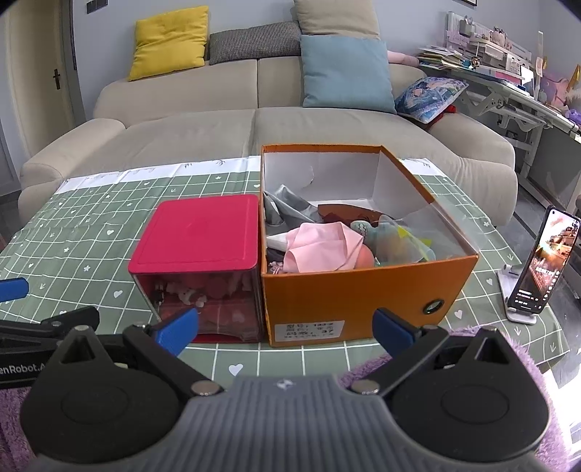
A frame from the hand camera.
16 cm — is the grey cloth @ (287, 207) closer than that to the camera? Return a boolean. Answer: false
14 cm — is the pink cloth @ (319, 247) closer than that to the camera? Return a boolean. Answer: false
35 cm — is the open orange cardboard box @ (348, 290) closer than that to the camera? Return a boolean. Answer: true
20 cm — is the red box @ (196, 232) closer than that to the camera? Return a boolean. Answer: false
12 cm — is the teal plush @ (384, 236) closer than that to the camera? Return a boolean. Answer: false
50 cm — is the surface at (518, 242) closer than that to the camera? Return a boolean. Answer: false
